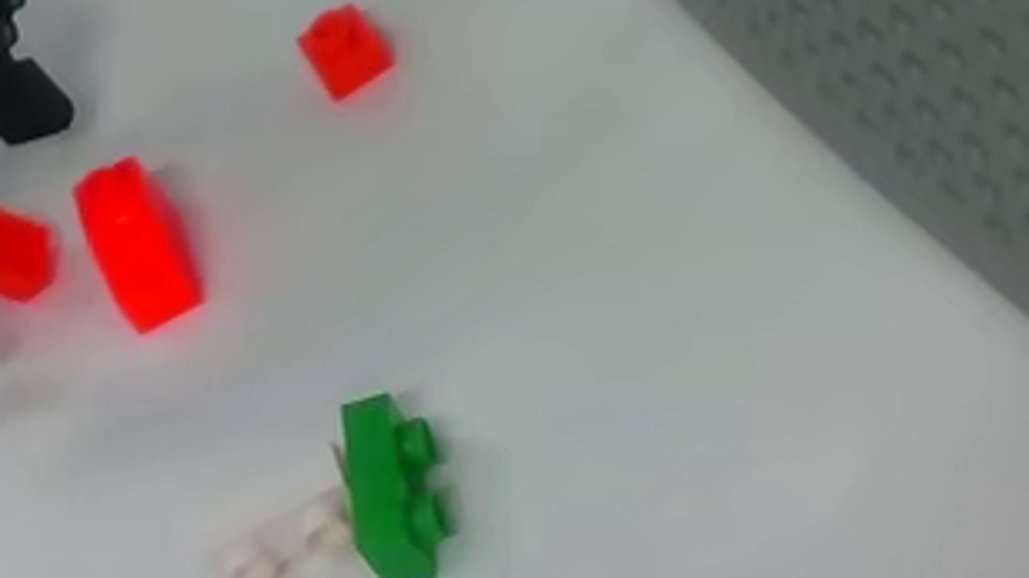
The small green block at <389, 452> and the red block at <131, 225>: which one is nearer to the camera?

the small green block

